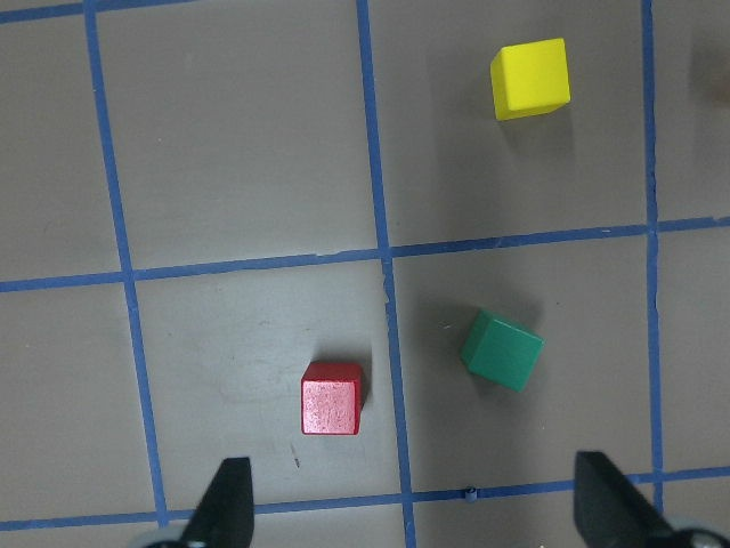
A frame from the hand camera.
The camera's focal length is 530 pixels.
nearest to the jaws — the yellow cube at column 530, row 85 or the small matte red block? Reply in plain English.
The small matte red block is the closer one.
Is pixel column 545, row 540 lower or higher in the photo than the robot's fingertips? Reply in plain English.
In the photo, pixel column 545, row 540 appears lower than the robot's fingertips.
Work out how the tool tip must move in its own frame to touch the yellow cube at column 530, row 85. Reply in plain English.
The fingertips will meet the yellow cube at column 530, row 85 after a gripper-frame move of 113 millimeters right, 177 millimeters up and 277 millimeters forward.
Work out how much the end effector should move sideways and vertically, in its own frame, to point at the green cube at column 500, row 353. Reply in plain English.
The sideways and vertical offset from the gripper's axis to the green cube at column 500, row 353 is 95 millimeters right and 38 millimeters down.
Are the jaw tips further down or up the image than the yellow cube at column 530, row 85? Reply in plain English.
In the image, the jaw tips appear further down.
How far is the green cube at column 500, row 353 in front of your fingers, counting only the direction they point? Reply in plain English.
Roughly 278 millimeters ahead of the tips.
